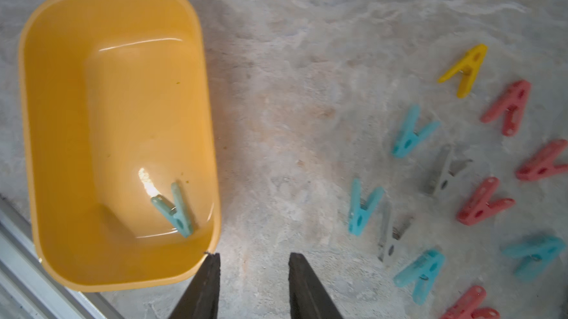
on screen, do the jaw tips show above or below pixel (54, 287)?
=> above
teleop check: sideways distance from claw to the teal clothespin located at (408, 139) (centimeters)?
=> 16.5 centimeters to the right
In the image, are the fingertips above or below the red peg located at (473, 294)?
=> above
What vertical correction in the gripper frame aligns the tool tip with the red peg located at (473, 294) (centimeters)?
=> 15.7 centimeters down
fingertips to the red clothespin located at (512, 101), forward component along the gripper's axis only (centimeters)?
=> 16.3 centimeters
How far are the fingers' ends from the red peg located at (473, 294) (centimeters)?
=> 29.5 centimeters
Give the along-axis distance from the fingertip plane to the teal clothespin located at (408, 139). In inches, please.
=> 5.8 inches
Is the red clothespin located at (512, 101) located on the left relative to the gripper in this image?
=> no
